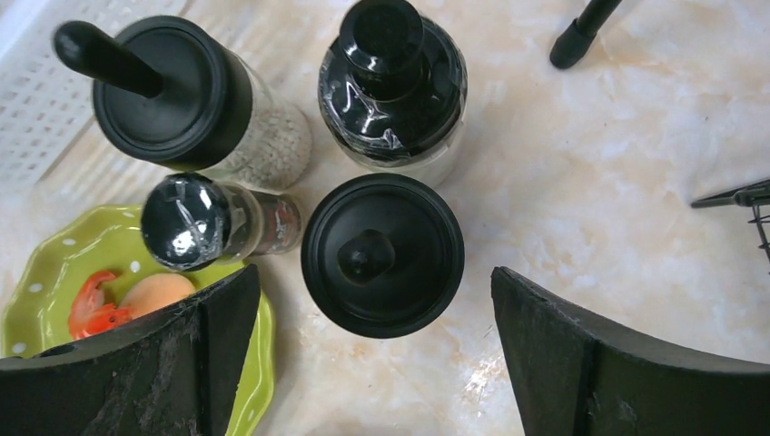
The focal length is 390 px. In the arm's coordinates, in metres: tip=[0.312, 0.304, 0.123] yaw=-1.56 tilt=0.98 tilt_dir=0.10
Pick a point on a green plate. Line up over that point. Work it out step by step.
Green plate: at (97, 244)
Going straight down, the gripper lands at: (374, 274)
Offset right in the picture ~ -0.208 m
Offset up in the picture ~ 0.015 m
Picture right, in the arm's axes = (cos(yaw), sin(yaw)) = (cos(-1.56), sin(-1.56)) = (0.011, -1.000)
Picture up, in the arm's axes = (-sin(yaw), cos(yaw)) = (1.000, 0.011)
Move = offset right * picture right + offset up * picture up = -0.208 * (0.011, -1.000) + 0.015 * (1.000, 0.011) = (0.013, 0.208) m
Target = tip + move = (0.312, 0.304) + (0.013, 0.208) = (0.325, 0.512) m
Length of the move = sqrt(0.013**2 + 0.208**2) = 0.208 m
Already lined up (within 0.02 m)? 0.208 >= 0.02, so no
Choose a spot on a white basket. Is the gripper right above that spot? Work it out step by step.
White basket: at (46, 113)
Going straight down, the gripper lands at: (374, 274)
Offset right in the picture ~ -0.209 m
Offset up in the picture ~ 0.093 m
Picture right, in the arm's axes = (cos(yaw), sin(yaw)) = (cos(-1.56), sin(-1.56)) = (0.011, -1.000)
Picture up, in the arm's axes = (-sin(yaw), cos(yaw)) = (1.000, 0.011)
Move = offset right * picture right + offset up * picture up = -0.209 * (0.011, -1.000) + 0.093 * (1.000, 0.011) = (0.091, 0.210) m
Target = tip + move = (0.312, 0.304) + (0.091, 0.210) = (0.403, 0.514) m
Length of the move = sqrt(0.091**2 + 0.210**2) = 0.229 m
Lined up (within 0.02 m)? 0.229 >= 0.02, so no
